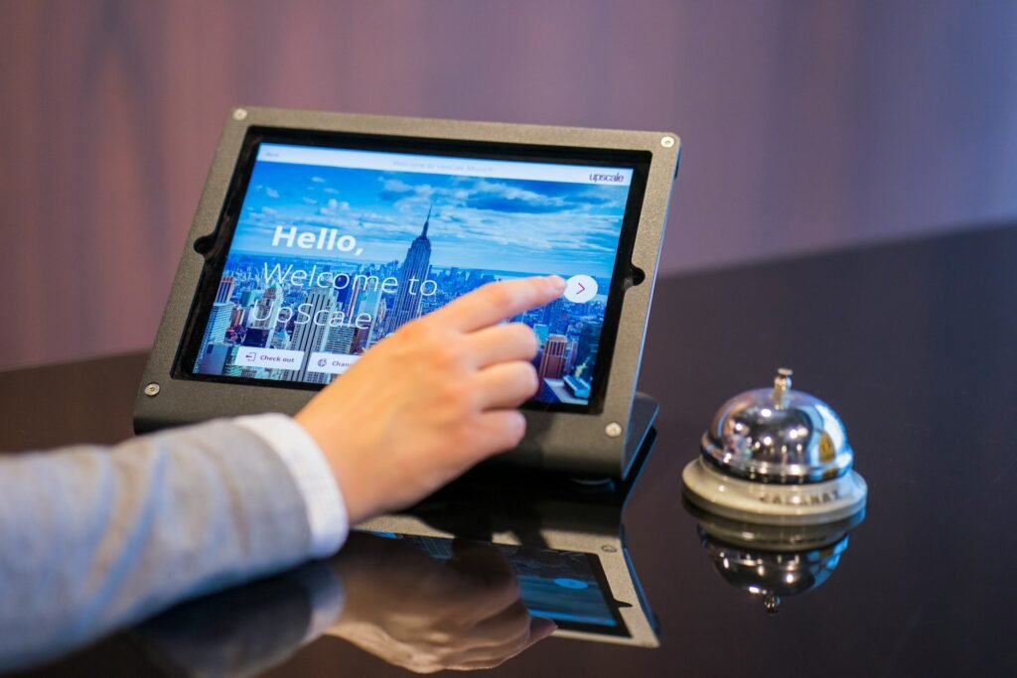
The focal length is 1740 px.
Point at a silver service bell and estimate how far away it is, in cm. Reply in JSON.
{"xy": [775, 461], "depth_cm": 85.2}
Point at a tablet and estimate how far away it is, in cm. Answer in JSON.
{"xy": [408, 255], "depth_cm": 95.7}
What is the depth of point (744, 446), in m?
0.860
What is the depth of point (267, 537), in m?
0.746
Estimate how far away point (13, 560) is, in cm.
69.5
